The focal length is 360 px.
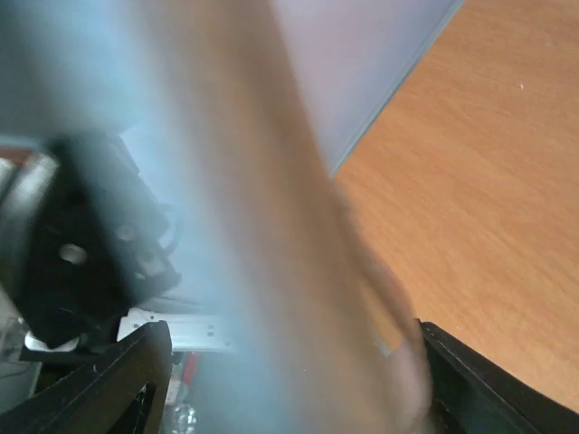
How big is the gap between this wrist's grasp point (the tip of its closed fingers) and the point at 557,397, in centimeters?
40.7

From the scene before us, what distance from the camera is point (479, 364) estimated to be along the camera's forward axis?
0.068m

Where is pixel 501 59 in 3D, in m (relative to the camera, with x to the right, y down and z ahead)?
(0.315, -0.228, 0.517)

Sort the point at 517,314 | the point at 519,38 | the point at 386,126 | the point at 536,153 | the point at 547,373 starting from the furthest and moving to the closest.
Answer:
the point at 386,126
the point at 519,38
the point at 536,153
the point at 517,314
the point at 547,373

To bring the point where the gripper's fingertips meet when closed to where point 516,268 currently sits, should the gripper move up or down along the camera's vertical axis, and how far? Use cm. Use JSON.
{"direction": "down", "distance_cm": 3.1}

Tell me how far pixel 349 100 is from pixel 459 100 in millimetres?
218

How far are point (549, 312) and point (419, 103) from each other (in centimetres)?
37.6

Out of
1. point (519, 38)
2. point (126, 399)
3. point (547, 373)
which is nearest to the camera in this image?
point (126, 399)

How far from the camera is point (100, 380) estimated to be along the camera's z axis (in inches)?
2.57

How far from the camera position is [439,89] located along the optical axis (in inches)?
22.99

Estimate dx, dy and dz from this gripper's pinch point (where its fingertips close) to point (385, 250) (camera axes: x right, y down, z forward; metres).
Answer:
(0.157, 0.024, 0.471)

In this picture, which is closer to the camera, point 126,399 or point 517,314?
point 126,399

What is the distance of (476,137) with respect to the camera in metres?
0.510

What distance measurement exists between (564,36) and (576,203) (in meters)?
0.234

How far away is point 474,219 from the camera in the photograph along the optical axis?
1.557 feet

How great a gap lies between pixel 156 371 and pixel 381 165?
0.588 metres

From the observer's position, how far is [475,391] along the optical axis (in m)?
0.065

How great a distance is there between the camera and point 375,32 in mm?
646

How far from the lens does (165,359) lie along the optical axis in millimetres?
97

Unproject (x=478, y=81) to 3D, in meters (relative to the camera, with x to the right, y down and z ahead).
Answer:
(0.290, -0.201, 0.535)

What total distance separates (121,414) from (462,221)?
19.53 inches

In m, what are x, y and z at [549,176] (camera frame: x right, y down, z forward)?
(0.315, -0.045, 0.423)

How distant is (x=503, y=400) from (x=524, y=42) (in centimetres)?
60.1

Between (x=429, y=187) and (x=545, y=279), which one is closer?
(x=545, y=279)

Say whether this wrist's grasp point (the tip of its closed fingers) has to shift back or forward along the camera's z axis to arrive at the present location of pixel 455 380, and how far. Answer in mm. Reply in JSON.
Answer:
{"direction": "back", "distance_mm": 22}

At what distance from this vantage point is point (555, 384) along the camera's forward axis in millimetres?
361

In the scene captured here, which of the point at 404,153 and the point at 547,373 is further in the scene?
the point at 404,153
